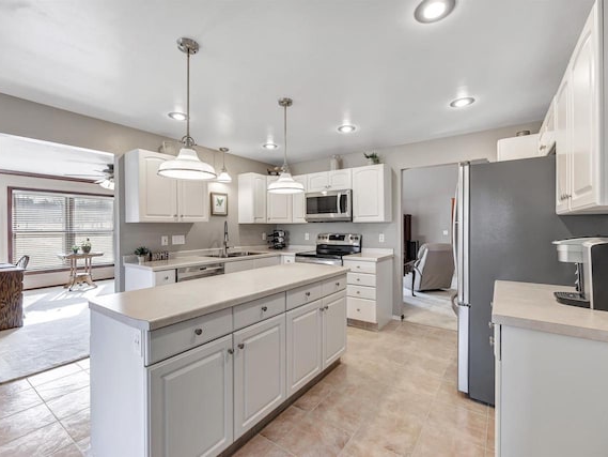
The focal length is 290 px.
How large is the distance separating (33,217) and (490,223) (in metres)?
8.22

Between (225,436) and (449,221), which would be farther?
(449,221)

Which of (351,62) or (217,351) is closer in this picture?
(217,351)

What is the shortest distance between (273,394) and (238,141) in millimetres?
3140

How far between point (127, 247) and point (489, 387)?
377 cm

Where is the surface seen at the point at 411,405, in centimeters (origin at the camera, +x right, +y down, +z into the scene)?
(82, 133, 216)

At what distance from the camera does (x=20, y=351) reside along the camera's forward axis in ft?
10.3

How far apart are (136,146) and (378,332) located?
372 cm

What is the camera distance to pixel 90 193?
7015 mm

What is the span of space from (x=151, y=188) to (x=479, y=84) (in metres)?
3.36

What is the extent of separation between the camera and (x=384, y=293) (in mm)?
3843

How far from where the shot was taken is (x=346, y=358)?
2.93 meters

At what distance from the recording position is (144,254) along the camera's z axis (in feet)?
11.2

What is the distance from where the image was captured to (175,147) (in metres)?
3.74

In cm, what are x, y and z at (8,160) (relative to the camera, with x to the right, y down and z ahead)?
(-502, -116, 499)

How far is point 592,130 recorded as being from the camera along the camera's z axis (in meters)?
1.12

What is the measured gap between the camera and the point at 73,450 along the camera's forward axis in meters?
1.77

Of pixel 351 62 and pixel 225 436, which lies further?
pixel 351 62

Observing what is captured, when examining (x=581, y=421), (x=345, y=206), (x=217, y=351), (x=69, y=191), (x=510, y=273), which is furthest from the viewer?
(x=69, y=191)

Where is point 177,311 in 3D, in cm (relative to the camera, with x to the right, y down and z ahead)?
(-59, 39, 136)

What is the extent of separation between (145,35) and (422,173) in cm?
693

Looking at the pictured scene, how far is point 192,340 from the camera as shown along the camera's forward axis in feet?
4.64

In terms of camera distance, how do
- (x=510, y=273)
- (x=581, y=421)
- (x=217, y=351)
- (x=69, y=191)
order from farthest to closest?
(x=69, y=191) → (x=510, y=273) → (x=217, y=351) → (x=581, y=421)
